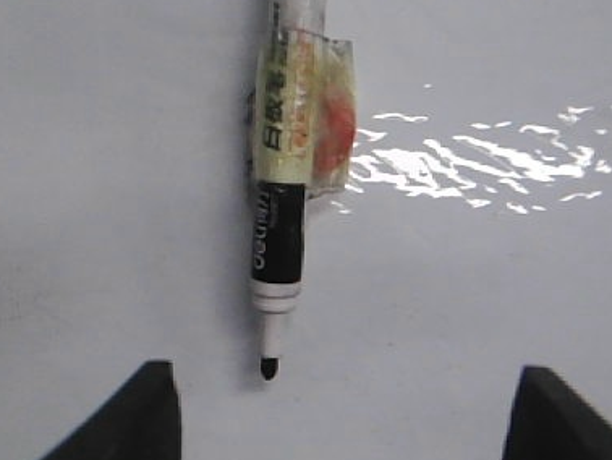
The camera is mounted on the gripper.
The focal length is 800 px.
### Depth check: which is nearer the camera, the surface at <153, 412> or the surface at <439, 321>?
surface at <153, 412>

### From where this photo was taken, how far away is the surface at <428, 54>? Measure in centimeters. Leave out the unit.
23.4

### From where this photo was taken, how far away is the surface at <206, 274>? Measure in centimeters. Leave out the unit.
24.2

### Depth of the surface at <473, 287> from the viewer? Measure in centimeters. Leave out the unit.
24.3

### Work out how far the surface at <20, 323> is from the camera's viewpoint. Measure in centimeters. Leave out the unit.
24.3

### What's the range from the camera to the surface at <433, 65>? Measure in centimeters. Leave out the unit.
23.4

### Now find how far the surface at <439, 321> is from the surface at <20, 323>. Measure in centimeters. Leave out the unit.
12.5

